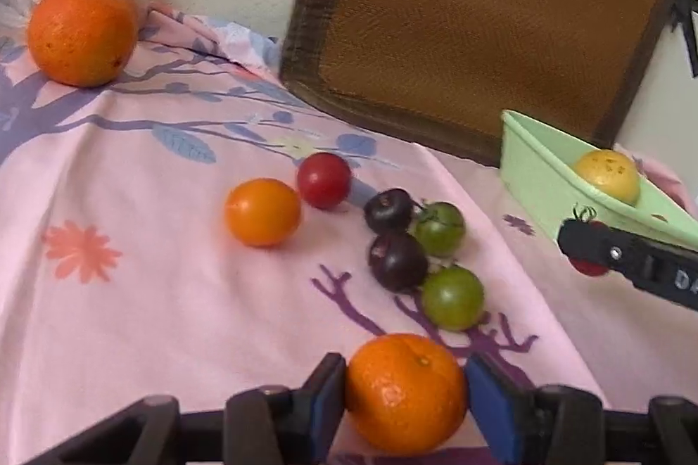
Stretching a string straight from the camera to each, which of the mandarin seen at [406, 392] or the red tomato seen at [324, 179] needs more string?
The red tomato

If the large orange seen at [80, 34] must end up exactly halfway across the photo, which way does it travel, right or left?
Right

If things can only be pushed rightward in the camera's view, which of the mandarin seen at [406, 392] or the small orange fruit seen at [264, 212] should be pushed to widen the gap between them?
The mandarin

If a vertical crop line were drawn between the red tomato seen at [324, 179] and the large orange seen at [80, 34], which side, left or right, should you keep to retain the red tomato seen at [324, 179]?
Right

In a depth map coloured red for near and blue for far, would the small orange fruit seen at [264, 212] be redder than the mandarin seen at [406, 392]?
No

